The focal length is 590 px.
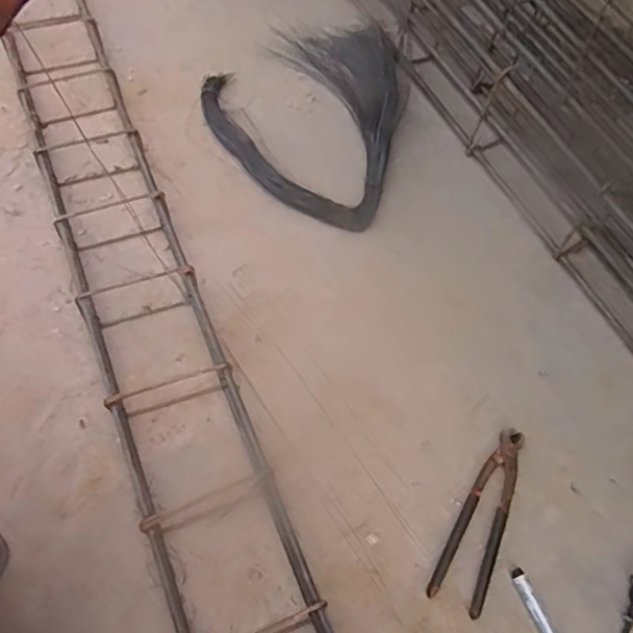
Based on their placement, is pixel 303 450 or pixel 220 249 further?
pixel 220 249

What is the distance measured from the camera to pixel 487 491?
689mm

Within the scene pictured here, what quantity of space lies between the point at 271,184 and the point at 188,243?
15.1 centimetres

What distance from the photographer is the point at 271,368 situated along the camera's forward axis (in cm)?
77.0

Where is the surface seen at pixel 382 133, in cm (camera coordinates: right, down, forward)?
(10.5, -28.5, 96.3)

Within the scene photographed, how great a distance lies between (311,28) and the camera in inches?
45.08

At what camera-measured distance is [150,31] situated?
3.666 feet

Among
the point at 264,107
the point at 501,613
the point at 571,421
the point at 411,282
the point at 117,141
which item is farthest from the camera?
the point at 264,107

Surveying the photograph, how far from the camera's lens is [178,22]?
3.738 feet

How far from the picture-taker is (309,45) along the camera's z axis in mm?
1114

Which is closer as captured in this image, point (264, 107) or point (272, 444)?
point (272, 444)

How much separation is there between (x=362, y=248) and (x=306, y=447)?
0.315 meters

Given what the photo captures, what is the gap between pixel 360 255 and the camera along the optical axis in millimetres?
867

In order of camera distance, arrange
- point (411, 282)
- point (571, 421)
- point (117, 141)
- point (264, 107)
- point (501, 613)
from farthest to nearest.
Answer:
1. point (264, 107)
2. point (117, 141)
3. point (411, 282)
4. point (571, 421)
5. point (501, 613)

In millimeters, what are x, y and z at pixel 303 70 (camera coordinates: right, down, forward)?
(-22, -428, 1080)

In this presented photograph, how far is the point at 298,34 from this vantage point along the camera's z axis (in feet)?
3.700

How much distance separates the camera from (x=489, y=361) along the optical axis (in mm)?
783

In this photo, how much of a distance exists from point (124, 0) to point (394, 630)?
1.171 meters

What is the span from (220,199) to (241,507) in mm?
470

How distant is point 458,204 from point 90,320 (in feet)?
1.859

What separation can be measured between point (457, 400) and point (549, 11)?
1.972ft

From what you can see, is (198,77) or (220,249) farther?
(198,77)

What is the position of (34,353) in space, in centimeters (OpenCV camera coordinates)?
(-35.8, 4.9, 76.1)
